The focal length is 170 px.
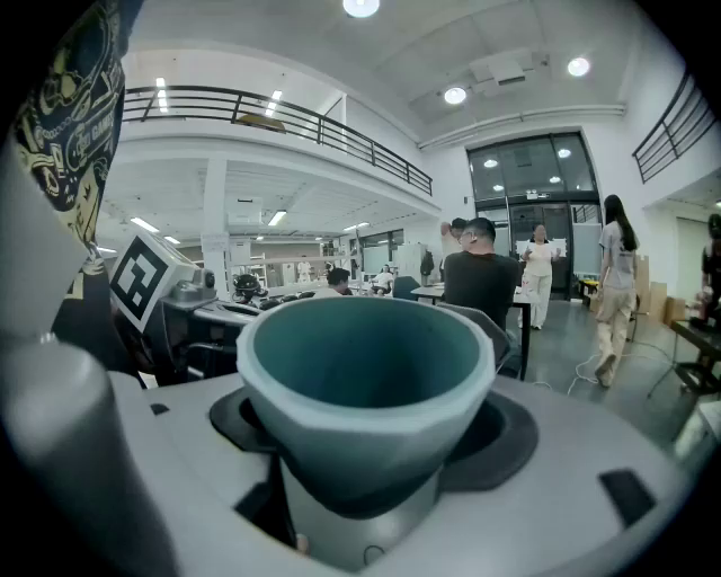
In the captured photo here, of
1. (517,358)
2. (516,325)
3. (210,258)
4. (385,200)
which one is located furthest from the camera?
(385,200)

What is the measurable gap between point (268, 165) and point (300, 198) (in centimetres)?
139.2

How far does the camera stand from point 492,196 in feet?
12.483

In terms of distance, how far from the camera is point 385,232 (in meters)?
6.397

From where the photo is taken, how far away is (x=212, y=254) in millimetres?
1581

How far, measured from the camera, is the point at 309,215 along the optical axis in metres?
4.381

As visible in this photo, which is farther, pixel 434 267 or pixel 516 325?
pixel 434 267

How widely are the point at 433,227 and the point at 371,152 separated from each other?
9.756 ft

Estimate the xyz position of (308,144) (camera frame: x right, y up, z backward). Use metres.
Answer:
(-0.785, 1.941, -1.885)

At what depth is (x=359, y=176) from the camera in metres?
2.648

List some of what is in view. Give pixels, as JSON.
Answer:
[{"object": "teal cup", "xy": [366, 389]}]

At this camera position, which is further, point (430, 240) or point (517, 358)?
point (430, 240)

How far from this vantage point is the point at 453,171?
4.238 metres

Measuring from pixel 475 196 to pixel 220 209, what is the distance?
5856mm

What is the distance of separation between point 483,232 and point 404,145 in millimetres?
4907

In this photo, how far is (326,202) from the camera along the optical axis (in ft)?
12.037

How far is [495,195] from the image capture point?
12.305 ft

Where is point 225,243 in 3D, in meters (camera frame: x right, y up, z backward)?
(-1.639, 0.491, -1.647)
